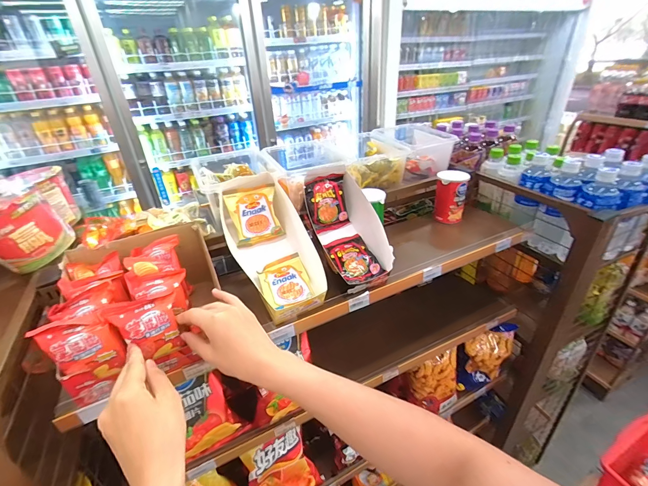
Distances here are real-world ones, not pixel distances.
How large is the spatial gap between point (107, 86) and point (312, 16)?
3.999 ft

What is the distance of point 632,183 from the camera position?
0.700 metres

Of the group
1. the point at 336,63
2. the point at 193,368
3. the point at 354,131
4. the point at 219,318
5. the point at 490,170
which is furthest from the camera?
the point at 354,131

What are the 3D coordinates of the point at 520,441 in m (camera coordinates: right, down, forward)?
(0.845, 0.854, 1.383)

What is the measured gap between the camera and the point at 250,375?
37.2 cm

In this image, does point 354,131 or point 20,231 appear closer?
point 20,231

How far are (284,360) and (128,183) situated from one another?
1.949 m

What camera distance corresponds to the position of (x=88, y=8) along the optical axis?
4.449 ft

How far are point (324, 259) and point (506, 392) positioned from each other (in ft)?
2.916

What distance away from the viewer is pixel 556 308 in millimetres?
886

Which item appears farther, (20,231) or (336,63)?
(336,63)

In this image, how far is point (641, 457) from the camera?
943 millimetres

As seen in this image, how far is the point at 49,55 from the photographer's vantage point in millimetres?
1538

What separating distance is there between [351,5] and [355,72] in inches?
14.02

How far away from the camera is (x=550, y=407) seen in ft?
4.111

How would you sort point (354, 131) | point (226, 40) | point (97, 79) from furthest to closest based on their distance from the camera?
1. point (354, 131)
2. point (226, 40)
3. point (97, 79)

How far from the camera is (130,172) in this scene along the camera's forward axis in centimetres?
166.2

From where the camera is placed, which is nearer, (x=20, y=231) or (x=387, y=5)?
(x=20, y=231)

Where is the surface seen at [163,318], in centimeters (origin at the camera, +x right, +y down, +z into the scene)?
(-20.3, 9.6, 40.7)

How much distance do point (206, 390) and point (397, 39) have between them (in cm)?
227.3

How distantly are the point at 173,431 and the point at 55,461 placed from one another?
0.259m

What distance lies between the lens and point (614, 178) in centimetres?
67.0

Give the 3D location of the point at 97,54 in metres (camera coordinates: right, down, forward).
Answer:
(-0.998, -0.828, 1.419)
